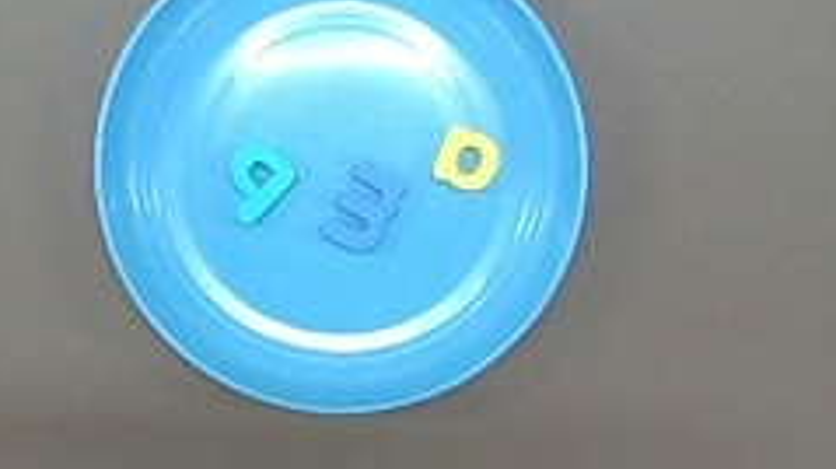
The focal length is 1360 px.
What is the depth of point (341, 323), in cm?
56.9
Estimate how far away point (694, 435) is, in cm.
58.5
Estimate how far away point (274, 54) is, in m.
0.555
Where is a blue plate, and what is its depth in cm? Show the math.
Position in the image: (337, 152)
Opposite edges: (96, 166), (585, 166)
Span in the image = 585 - 96 = 489 px
Physical span ≈ 19.7 cm
Depth = focal length · physical span / span in the image = 1360 · 19.7 / 489 = 54.8 cm
